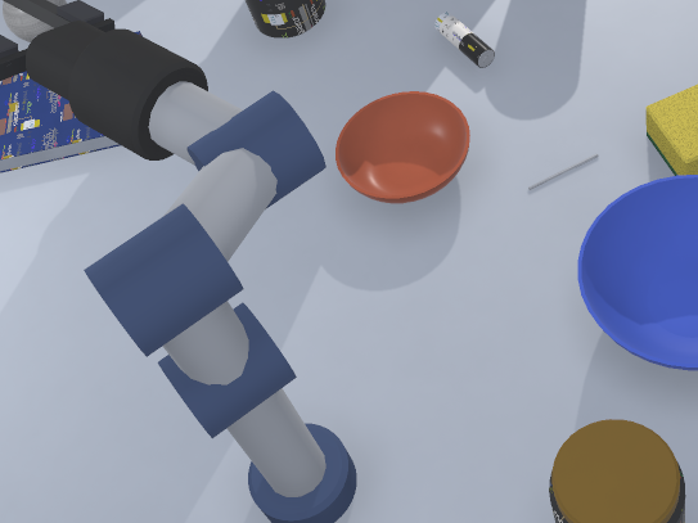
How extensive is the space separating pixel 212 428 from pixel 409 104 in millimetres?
436

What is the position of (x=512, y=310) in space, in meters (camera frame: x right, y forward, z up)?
(0.132, 0.895, -0.040)

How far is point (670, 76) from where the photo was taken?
3.247 ft

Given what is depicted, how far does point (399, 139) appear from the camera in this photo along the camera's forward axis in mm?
1019

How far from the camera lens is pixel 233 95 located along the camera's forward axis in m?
1.108

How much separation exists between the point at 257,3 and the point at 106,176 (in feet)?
0.737

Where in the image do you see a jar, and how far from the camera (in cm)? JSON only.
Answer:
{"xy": [618, 495], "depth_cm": 66.2}

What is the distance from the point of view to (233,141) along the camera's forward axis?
66.7 cm

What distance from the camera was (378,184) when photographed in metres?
0.995

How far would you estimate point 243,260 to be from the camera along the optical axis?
990 mm

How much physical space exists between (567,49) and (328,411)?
0.418 metres

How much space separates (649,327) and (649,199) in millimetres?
103

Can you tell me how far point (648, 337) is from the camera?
0.844 metres

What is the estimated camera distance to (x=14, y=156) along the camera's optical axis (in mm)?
1106

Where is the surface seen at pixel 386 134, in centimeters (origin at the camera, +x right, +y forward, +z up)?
(3.4, 102.0, 11.7)
